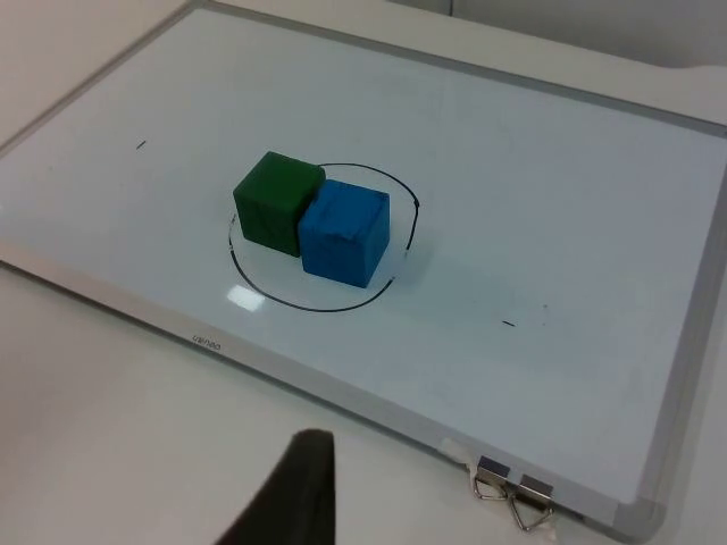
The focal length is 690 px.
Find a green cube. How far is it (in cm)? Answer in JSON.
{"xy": [275, 202], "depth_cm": 47.7}
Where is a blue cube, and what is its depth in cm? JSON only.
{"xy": [344, 232], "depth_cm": 45.3}
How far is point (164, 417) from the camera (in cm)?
43.1
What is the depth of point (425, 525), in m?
0.38
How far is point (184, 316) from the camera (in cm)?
48.0
